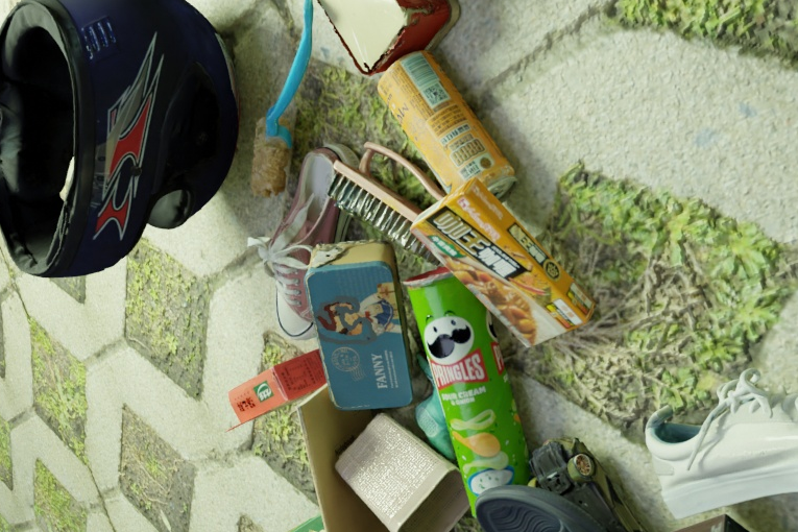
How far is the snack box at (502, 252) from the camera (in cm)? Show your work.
Edges: (439, 200), (567, 331)
True size ≈ 15.4 cm
Size in pixels = √((567 − 439)² + (331 − 200)²) = 183 px
Focal length ≈ 960 px
Distance from the camera = focal length × true size / size in pixels = 960 × 15.4 / 183 = 80.8 cm
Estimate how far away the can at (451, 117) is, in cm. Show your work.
Edges: (401, 58), (501, 198)
True size ≈ 14.9 cm
Size in pixels = √((501 − 401)² + (198 − 58)²) = 172 px
Distance from the camera = focal length × true size / size in pixels = 960 × 14.9 / 172 = 83.2 cm
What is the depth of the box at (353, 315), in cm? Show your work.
Edges: (347, 241), (371, 409)
True size ≈ 16.8 cm
Size in pixels = √((371 − 347)² + (409 − 241)²) = 170 px
Distance from the camera = focal length × true size / size in pixels = 960 × 16.8 / 170 = 94.9 cm
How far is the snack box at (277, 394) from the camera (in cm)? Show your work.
Edges: (232, 407), (323, 366)
True size ≈ 11.2 cm
Size in pixels = √((323 − 232)² + (407 − 366)²) = 100 px
Distance from the camera = focal length × true size / size in pixels = 960 × 11.2 / 100 = 107.5 cm
